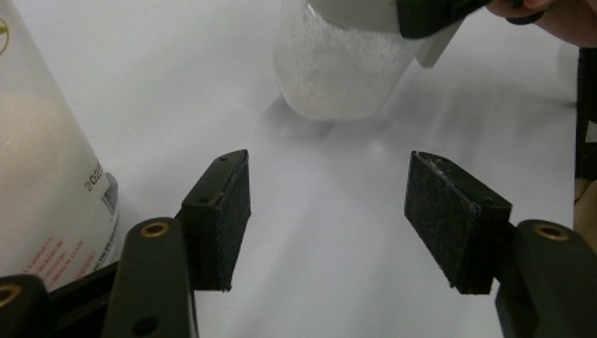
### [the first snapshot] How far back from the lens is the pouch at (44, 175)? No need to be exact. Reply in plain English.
About 10 cm.

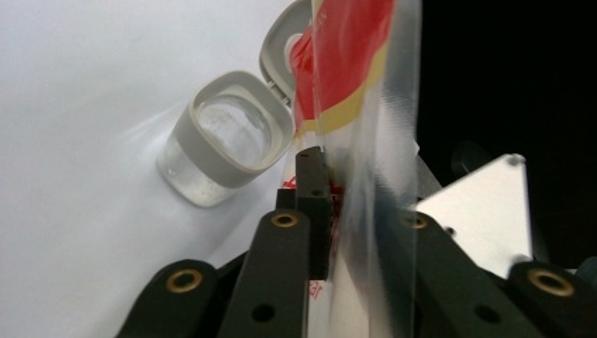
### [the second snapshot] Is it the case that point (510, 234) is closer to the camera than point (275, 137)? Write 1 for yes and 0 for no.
1

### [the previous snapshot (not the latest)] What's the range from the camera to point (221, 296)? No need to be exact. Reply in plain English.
I'd estimate 17 cm.

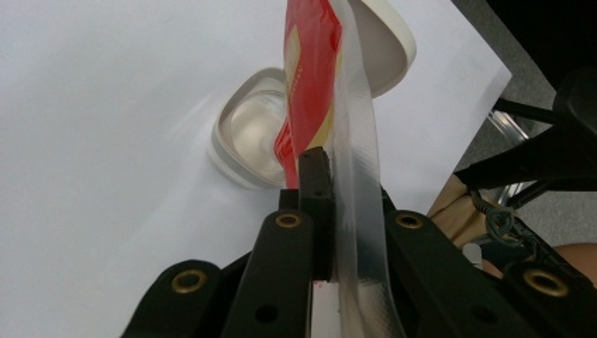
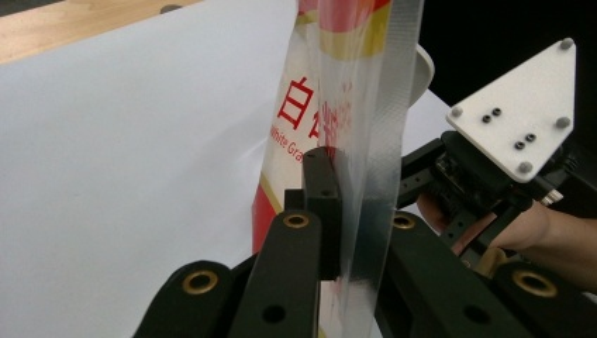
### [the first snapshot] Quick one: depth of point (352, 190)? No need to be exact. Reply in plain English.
Estimated at 22 cm.

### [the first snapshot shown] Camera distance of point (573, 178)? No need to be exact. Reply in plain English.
Close to 27 cm.

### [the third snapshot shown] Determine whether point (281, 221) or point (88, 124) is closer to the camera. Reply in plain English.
Point (281, 221), it seems.

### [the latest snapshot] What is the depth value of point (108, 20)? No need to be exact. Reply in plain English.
Around 41 cm.

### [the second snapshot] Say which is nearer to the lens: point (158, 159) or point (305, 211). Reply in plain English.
Looks like point (305, 211).

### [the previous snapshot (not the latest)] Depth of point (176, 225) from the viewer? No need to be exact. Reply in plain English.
Looks like 28 cm.

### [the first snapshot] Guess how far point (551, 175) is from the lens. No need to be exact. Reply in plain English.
About 27 cm from the camera.

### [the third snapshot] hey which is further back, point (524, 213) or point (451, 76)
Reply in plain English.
Point (524, 213) is more distant.

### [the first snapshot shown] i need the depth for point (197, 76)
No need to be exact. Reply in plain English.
Around 24 cm.

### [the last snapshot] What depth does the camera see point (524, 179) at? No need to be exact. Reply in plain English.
15 cm.

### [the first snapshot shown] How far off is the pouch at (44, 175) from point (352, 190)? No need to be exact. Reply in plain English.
Roughly 17 cm.

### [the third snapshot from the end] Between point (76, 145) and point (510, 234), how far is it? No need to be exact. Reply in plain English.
Estimated: 30 cm.

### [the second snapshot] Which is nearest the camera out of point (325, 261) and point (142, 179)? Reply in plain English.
Point (325, 261).

